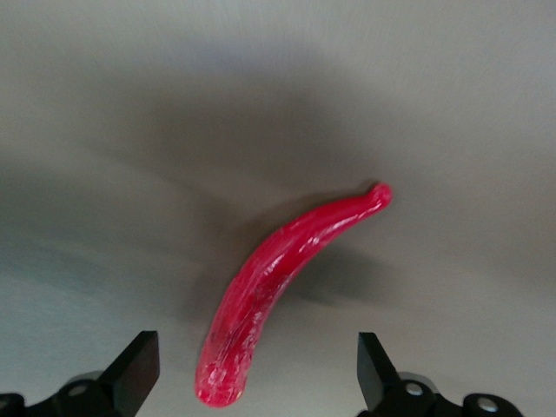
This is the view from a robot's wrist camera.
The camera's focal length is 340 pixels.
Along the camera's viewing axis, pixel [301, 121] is 14 centimeters out.
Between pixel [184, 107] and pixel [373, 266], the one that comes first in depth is pixel [184, 107].
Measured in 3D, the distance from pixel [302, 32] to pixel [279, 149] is 5 centimeters.
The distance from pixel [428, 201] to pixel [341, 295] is 7 centimeters.
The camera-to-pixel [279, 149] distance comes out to 14 centimeters.
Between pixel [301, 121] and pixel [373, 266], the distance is 9 centimeters.
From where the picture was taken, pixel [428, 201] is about 17 centimeters away.
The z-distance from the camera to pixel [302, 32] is 12 centimeters.
